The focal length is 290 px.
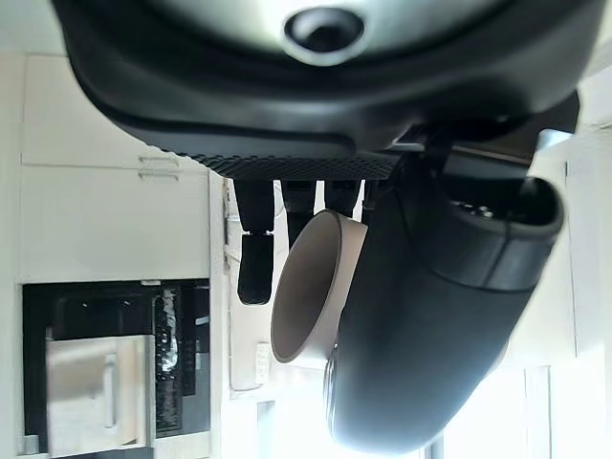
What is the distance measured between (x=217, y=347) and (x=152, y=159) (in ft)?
2.356

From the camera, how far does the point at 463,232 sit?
5.3 centimetres

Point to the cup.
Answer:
(311, 288)

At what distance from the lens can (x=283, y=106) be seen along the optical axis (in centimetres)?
4.9

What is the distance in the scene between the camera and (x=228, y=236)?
3.860ft

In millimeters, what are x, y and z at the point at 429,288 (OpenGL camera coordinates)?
(22, -10, -59)

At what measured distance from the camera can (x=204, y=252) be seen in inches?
42.58

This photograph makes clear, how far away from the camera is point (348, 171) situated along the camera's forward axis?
10.0 centimetres

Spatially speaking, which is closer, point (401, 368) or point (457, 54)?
point (457, 54)

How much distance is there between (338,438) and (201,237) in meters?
1.092

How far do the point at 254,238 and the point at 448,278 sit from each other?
0.117 meters

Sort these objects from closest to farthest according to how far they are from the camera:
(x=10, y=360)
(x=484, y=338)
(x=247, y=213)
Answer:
1. (x=484, y=338)
2. (x=247, y=213)
3. (x=10, y=360)

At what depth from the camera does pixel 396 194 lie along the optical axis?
0.201ft

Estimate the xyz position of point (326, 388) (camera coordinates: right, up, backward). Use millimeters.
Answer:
(2, -49, -96)

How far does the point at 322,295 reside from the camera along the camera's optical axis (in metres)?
0.144

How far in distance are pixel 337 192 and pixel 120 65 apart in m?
0.112

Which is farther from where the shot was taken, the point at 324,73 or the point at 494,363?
the point at 494,363

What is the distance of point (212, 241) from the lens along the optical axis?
105.7 centimetres
